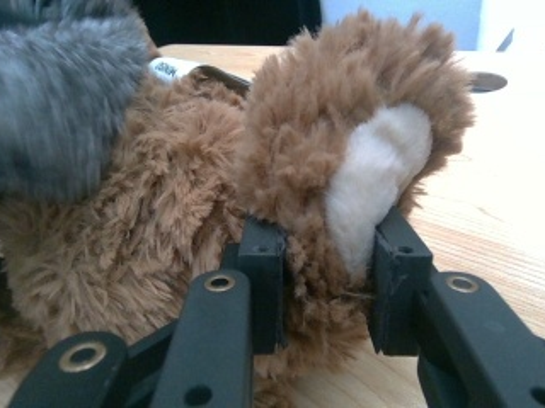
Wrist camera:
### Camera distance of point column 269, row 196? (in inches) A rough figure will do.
around 4 inches

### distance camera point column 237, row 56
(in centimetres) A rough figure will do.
around 56 centimetres

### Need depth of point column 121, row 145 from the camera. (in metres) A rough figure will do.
around 0.12 metres

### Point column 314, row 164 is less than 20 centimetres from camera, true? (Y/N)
Y

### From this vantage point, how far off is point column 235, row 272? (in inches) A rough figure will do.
around 3 inches

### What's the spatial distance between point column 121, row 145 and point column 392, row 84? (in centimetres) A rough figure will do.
around 8 centimetres

